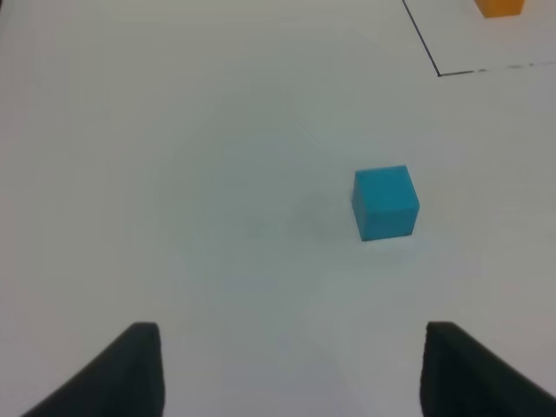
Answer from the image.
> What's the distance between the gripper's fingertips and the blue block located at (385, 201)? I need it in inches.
11.0in
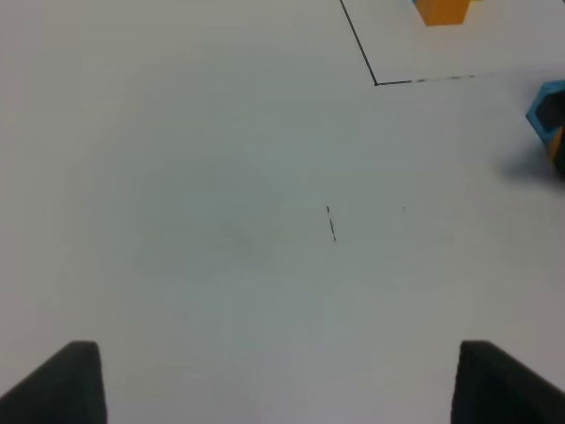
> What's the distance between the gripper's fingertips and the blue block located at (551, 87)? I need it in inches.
17.6in
